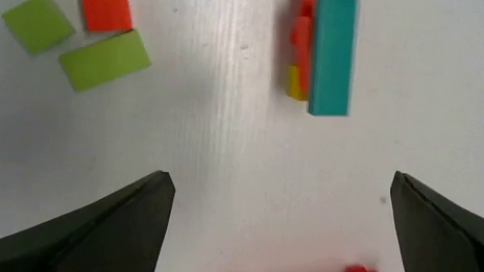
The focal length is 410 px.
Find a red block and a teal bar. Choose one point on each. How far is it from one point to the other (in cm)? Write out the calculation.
Red block: pixel (106, 13), depth ≈ 24.3 cm
Teal bar: pixel (334, 16), depth ≈ 25.6 cm
Offset in the image plane ≈ 13.7 cm
Depth offset = 25.6 - 24.3 = 1.3 cm
Straight-line distance = √(offset in the image plane² + depth offset²) = √(13.7² + 1.3²) = 13.8 cm
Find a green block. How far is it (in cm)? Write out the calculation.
Location: (93, 65)
Edges: (66, 74), (143, 46)
Apparent span = √((143 - 66)² + (74 - 46)²) = 82 px
True span ≈ 5.0 cm
Distance from the camera = focal length · true span / apparent span = 410 · 5.0 / 82 = 25.0 cm
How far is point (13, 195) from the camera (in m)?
0.270
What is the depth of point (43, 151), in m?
0.270
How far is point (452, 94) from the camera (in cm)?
37.5
